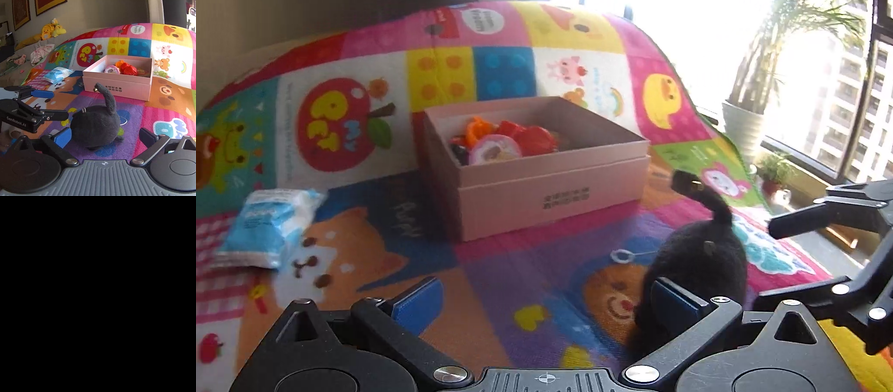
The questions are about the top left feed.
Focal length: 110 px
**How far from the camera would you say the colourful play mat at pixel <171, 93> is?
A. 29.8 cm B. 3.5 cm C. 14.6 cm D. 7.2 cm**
A

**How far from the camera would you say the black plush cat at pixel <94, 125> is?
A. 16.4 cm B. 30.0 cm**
A

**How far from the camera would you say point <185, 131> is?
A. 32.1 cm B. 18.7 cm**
B

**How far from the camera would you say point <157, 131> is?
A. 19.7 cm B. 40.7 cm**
A

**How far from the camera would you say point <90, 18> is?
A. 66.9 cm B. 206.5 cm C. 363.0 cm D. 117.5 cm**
D

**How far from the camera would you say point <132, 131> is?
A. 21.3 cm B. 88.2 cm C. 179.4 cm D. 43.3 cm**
A

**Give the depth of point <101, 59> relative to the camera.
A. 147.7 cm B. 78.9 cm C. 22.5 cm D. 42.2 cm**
D

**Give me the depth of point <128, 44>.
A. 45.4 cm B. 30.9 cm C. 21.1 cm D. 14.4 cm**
A

